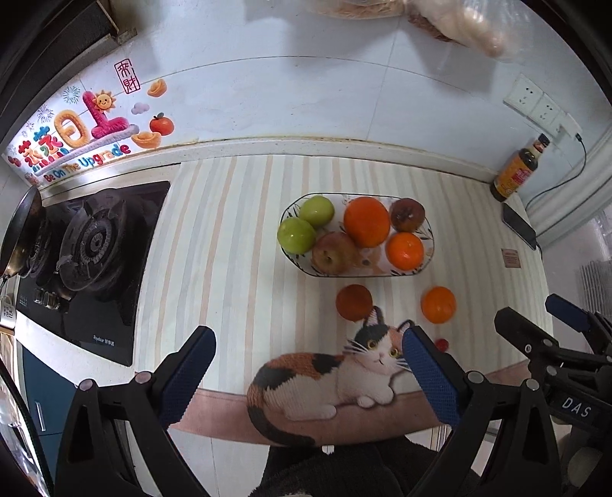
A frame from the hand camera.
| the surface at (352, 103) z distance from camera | 0.363 metres |
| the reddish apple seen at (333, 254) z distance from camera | 0.329 metres |
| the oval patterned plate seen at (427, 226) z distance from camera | 0.398 metres |
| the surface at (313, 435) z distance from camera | 0.288 metres |
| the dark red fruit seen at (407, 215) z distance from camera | 0.361 metres |
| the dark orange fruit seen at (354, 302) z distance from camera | 0.322 metres |
